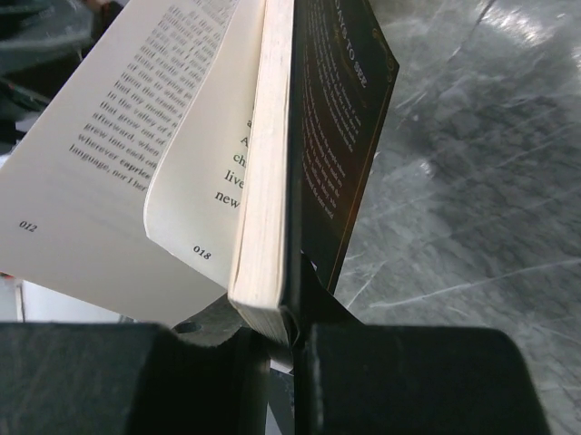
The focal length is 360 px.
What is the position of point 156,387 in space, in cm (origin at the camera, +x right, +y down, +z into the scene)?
(-1.2, 1.5, 3.1)

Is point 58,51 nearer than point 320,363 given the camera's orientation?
No

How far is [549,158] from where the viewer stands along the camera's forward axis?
22.6 centimetres

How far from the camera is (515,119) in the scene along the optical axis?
0.788 ft

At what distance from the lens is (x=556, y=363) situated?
22.6 centimetres

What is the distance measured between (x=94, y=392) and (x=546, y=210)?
0.876 ft

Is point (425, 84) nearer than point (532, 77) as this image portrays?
No

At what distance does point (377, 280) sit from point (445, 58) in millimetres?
195

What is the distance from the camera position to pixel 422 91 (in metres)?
0.29

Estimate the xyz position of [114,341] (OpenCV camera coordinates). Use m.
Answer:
(-0.017, 0.012, 0.033)

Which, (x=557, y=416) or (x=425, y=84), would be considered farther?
(x=425, y=84)

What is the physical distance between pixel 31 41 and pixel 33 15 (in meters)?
0.01

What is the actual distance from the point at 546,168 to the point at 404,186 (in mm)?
105

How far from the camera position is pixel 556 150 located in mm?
223

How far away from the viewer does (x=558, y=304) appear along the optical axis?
0.735 feet

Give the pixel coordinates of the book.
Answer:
[271, 163]

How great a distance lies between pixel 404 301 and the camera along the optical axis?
30.9cm

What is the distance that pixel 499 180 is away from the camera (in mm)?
249
